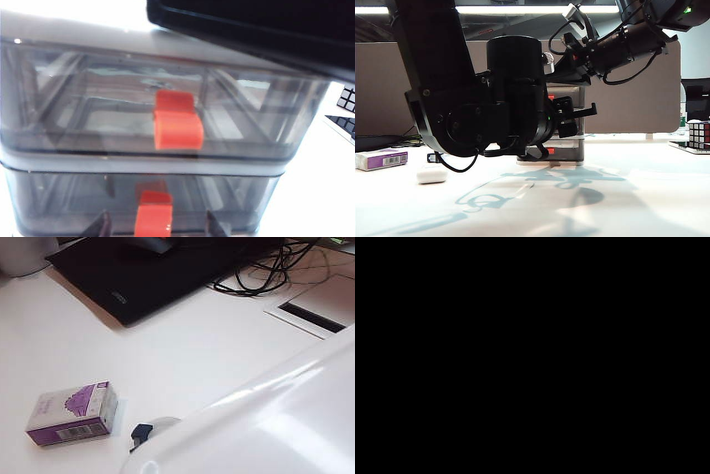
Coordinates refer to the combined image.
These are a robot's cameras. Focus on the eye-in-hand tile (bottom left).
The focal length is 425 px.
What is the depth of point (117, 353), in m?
0.519
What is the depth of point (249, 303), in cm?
53.4
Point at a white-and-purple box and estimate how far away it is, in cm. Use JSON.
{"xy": [71, 414], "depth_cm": 40.2}
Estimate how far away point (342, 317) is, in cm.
46.1
